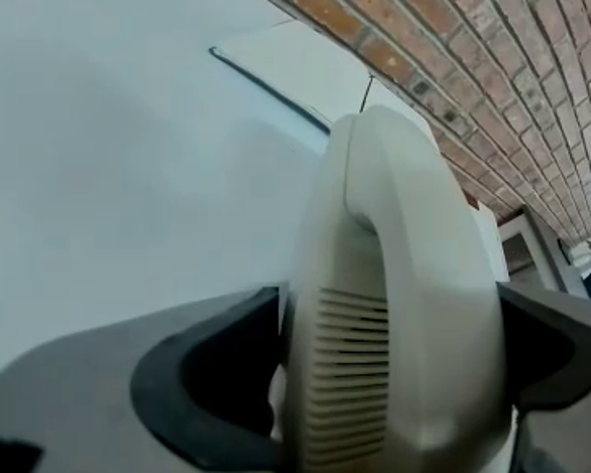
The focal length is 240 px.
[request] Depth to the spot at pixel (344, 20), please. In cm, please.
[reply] The spot at pixel (344, 20) sits about 28.7 cm away.
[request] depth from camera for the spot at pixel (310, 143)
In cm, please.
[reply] About 18.6 cm from the camera.
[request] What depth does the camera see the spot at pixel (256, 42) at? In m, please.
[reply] It's roughly 0.204 m from the lens.
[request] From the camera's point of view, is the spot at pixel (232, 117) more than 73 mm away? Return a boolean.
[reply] True
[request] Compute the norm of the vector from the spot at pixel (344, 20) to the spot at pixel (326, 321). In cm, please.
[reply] Just about 41.8 cm.
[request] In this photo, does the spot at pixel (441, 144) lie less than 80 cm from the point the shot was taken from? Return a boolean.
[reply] True
